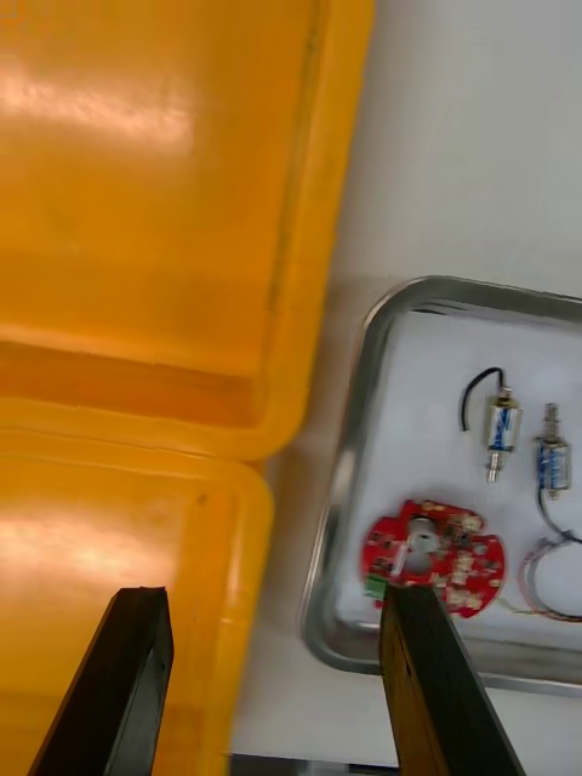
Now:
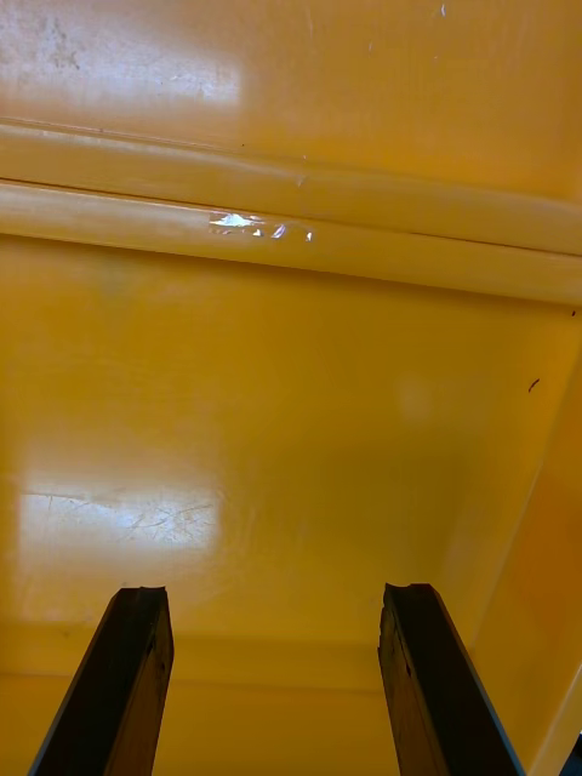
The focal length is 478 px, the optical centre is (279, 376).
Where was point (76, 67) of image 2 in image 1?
out of view
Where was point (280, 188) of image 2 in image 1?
out of view
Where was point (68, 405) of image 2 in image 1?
out of view
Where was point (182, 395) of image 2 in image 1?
out of view
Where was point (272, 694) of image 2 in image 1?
[35, 741]
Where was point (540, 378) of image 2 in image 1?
[206, 495]
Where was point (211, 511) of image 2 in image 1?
out of view
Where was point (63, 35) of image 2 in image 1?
out of view
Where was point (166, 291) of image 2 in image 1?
out of view
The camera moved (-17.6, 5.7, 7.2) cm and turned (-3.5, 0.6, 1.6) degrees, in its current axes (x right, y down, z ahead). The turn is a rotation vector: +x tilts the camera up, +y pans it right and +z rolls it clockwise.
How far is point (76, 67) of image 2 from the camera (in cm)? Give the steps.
Match in image 1: out of view, so can't triangulate
Estimated depth ≈ 18.2 cm
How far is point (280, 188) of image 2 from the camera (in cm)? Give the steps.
Match in image 1: out of view, so can't triangulate
Estimated depth ≈ 14.0 cm
